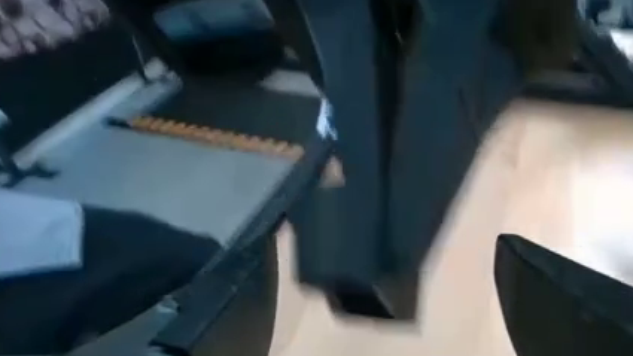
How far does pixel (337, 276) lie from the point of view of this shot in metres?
0.083 m
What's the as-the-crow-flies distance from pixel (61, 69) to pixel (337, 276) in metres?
2.389 m
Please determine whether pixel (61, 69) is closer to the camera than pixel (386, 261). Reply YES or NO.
NO
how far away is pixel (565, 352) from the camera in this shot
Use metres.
0.076 m
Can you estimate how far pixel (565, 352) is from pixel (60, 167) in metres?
2.209 m
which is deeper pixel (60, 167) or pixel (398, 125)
pixel (60, 167)
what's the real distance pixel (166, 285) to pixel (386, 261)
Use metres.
0.279 m
